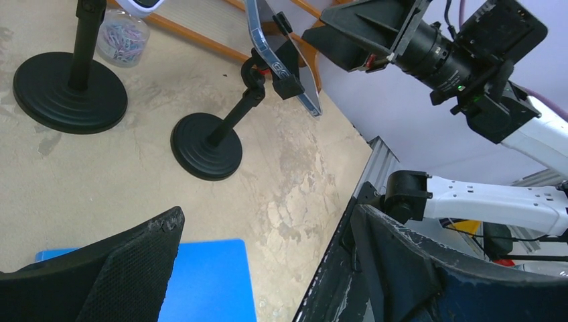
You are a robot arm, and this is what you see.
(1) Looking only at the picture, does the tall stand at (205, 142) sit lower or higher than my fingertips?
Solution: Higher.
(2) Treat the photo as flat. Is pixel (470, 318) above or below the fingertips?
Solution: Below.
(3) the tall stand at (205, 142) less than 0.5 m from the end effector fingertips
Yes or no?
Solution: Yes.
